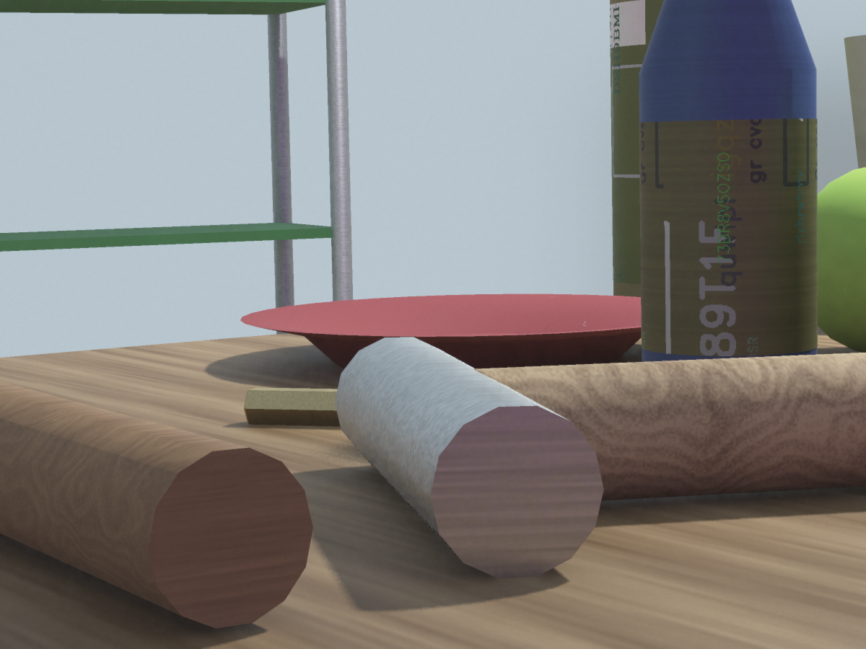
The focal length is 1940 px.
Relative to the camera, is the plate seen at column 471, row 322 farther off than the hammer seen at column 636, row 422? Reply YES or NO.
YES.

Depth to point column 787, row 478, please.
35.1 cm.

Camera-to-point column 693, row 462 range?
34.4 cm.

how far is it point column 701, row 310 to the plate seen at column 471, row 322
18.8 cm.

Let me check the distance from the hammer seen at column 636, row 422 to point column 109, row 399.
21.2 cm.

